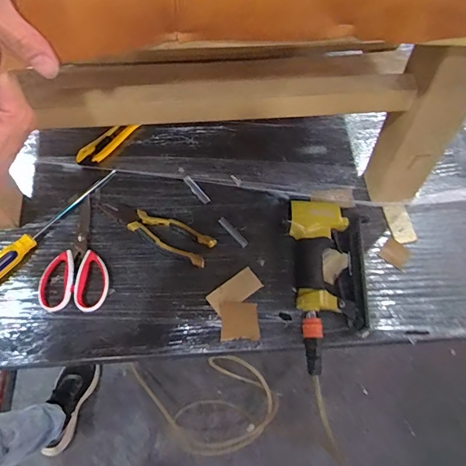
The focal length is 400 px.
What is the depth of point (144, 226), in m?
0.646
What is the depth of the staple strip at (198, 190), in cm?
68.3
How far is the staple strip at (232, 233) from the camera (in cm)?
65.6
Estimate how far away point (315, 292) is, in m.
0.581
